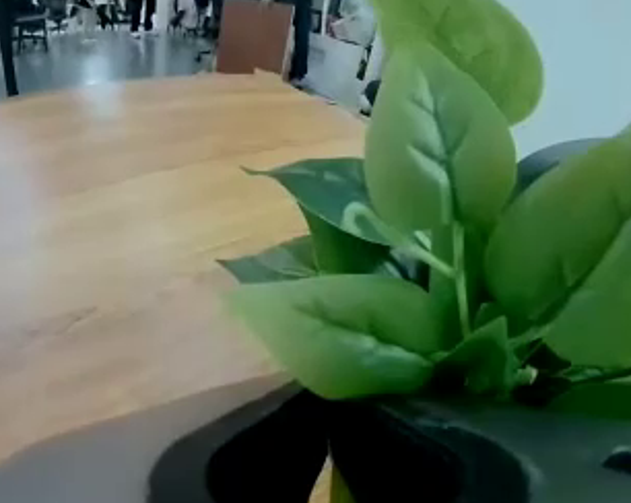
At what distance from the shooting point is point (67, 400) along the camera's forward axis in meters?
0.171

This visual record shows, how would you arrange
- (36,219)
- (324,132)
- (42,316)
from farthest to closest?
1. (324,132)
2. (36,219)
3. (42,316)

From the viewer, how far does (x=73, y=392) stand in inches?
6.91

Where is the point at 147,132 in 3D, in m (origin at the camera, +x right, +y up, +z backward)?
(-0.276, 0.188, -0.449)

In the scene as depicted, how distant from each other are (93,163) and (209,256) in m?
0.247

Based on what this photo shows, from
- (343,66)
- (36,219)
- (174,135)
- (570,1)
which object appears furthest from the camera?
(343,66)

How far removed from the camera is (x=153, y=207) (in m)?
0.324

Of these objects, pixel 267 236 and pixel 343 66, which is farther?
pixel 343 66

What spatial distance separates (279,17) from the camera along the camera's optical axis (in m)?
2.100

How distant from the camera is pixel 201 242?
0.980 ft

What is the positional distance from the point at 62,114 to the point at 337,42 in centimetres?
256.0

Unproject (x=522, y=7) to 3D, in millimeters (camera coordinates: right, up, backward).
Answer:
(1580, 1823, -1655)

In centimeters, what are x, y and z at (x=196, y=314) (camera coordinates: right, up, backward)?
(-9.5, -5.2, -24.2)

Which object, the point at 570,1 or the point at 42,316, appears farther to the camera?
the point at 570,1

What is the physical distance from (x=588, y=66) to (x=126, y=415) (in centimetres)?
283.1

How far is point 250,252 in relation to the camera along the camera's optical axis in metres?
0.298

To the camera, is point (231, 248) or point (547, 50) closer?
point (231, 248)

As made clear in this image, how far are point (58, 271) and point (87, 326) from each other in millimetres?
73

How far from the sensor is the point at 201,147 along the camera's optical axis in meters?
0.445

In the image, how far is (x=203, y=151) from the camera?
43.5 cm

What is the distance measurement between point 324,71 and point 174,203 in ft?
9.050

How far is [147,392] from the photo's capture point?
191 millimetres

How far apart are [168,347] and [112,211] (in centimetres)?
18.4
